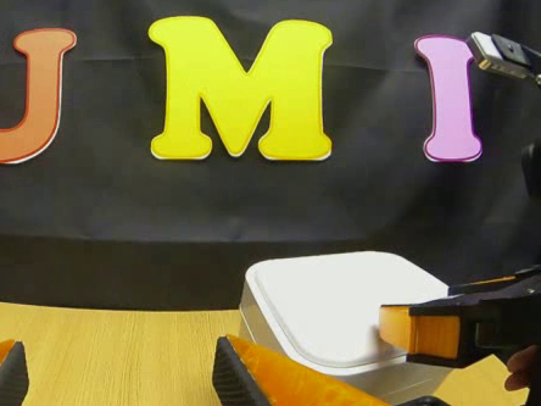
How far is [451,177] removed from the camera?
809 mm

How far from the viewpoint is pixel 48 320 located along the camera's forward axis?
0.597m

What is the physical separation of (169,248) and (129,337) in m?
0.199

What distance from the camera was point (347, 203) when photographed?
2.516ft

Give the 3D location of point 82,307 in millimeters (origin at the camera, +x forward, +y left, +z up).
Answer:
(681, 358, -245)

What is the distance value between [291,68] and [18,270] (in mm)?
669

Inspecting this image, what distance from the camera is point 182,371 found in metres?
0.549

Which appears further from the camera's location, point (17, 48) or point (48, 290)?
point (48, 290)

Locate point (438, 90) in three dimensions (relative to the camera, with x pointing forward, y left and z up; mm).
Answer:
(749, -377, 251)

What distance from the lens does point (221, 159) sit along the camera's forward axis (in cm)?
67.0

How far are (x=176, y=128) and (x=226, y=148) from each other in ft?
0.313

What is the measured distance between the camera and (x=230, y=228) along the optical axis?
71.0 centimetres

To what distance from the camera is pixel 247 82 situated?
644 mm

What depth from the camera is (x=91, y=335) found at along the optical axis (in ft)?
1.923

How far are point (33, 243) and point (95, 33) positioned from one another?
1.483 ft

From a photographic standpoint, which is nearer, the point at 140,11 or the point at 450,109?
the point at 140,11
